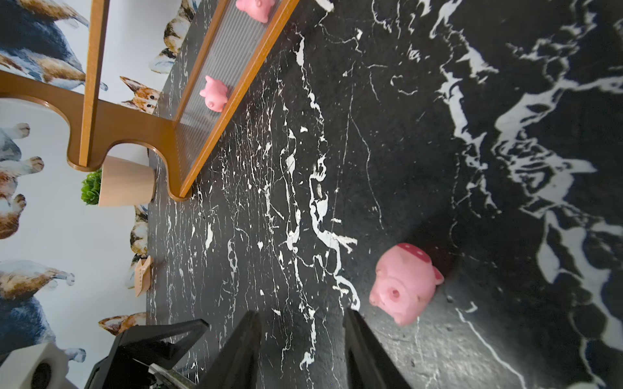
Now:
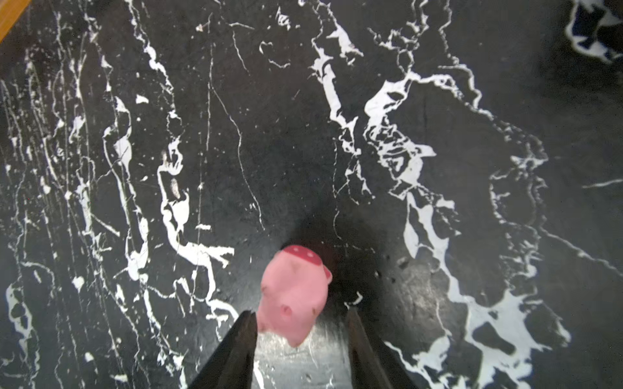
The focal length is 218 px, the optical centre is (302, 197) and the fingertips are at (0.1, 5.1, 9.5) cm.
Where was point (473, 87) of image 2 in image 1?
out of view
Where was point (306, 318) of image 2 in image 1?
[411, 304]
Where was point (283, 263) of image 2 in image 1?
[395, 254]
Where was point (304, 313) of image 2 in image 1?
[410, 299]
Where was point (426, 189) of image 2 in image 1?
[576, 209]
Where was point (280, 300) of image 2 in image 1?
[390, 284]
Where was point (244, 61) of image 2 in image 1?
[377, 94]
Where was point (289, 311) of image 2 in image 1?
[397, 294]
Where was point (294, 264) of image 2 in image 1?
[404, 256]
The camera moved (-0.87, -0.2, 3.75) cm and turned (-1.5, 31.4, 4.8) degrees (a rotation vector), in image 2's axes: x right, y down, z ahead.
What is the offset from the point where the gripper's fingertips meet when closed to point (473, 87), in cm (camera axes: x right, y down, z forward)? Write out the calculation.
In image 1: out of view, so can't triangulate
Estimated depth ~ 10.7 cm
Right of the camera ~ 8.4 cm
Down from the camera ~ -5.0 cm
Offset = (right, down, depth) - fingertips = (8.4, -5.0, 10.7) - (0.1, 5.1, 9.5) = (8.3, -10.1, 1.2) cm
Between the fingers? no
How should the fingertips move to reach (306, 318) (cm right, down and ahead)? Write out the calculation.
In image 1: (411, 304)
Lens distortion: small
With the camera's turn undone = (411, 304) rotated by (1.5, -31.4, -4.8) degrees = (290, 282)
Shift in y = 282 - 318 = -36 px
Pixels from centre = 282 - 197 = 85 px
Depth = (focal length * move down - pixels from centre * move ahead) / shift = (218 * (-0.2) - 85 * 3.75) / (-36) = (-43.6 - 318.75) / (-36) = -362.35 / (-36) = 10.1 cm
Right of the camera ~ 0.2 cm
Down from the camera ~ 5.3 cm
Offset = (right, down, depth) - fingertips = (0.2, 5.3, 10.1) - (0.1, 5.1, 9.5) = (0.1, 0.2, 0.6) cm
Between the fingers? yes
